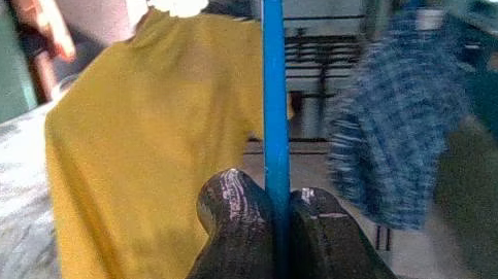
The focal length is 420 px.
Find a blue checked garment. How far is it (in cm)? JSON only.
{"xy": [393, 145], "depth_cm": 51.8}
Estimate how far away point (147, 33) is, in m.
0.54
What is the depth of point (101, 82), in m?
0.52
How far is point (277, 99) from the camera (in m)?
0.10
